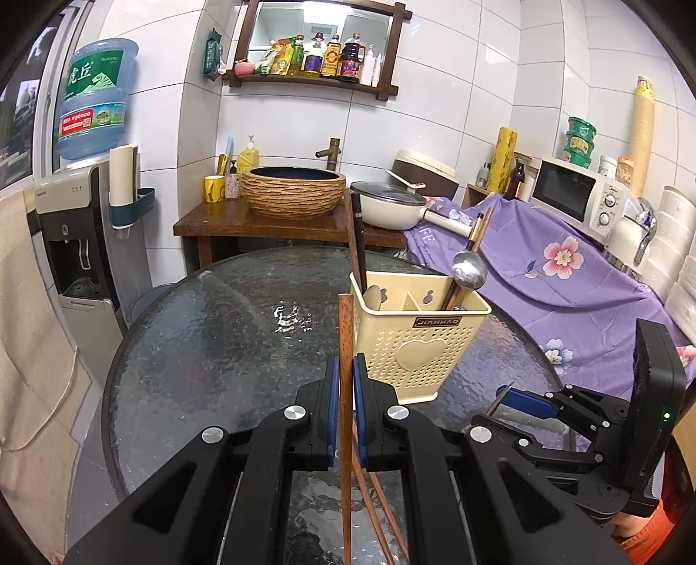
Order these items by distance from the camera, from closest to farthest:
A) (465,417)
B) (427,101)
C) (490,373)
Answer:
(465,417), (490,373), (427,101)

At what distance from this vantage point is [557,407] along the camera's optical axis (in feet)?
0.489

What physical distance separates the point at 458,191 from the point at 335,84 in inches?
33.04

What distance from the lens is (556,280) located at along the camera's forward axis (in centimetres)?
67.9

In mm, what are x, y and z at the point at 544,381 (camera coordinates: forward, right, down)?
(377, 367, 167)

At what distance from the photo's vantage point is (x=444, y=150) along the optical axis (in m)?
1.152

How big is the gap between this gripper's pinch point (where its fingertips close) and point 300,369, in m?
0.241

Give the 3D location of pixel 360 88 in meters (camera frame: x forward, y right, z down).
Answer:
(0.893, 0.056, -0.872)

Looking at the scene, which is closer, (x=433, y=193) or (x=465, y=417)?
(x=465, y=417)

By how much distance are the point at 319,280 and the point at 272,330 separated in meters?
0.184

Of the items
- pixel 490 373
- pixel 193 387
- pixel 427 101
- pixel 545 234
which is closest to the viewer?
pixel 193 387

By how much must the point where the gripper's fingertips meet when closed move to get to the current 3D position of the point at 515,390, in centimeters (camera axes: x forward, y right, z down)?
(5.0, 14.1, 4.7)

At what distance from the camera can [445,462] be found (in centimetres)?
5.4

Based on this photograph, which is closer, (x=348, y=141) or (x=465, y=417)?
(x=465, y=417)

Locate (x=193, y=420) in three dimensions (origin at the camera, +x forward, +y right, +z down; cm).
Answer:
(24.8, -18.0, 14.9)

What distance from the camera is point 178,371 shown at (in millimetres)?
300

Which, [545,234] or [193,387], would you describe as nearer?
[193,387]

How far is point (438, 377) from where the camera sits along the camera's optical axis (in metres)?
0.305

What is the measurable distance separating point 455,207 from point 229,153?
1010mm

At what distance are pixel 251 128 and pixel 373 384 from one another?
4.088ft

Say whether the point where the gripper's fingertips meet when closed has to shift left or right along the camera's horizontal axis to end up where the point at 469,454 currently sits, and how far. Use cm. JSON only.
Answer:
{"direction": "right", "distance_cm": 3.4}

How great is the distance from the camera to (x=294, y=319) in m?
0.440

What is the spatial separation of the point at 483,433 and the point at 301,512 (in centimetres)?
22.9

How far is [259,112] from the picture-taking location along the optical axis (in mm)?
941

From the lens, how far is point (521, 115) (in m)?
0.964

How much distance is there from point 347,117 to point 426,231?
0.649 m

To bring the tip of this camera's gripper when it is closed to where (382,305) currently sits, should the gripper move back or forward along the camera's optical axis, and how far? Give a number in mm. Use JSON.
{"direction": "forward", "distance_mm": 172}
